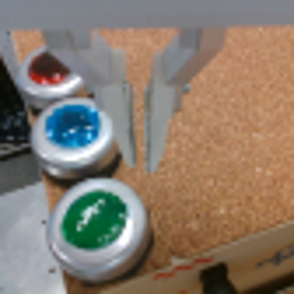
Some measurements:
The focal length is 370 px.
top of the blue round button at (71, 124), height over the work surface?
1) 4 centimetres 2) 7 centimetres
1)
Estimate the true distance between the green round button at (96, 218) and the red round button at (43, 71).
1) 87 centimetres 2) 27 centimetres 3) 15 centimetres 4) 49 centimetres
3)
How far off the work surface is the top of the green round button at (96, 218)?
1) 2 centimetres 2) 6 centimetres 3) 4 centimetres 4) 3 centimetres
3)
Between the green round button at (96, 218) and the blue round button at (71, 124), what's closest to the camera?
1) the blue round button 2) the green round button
2)
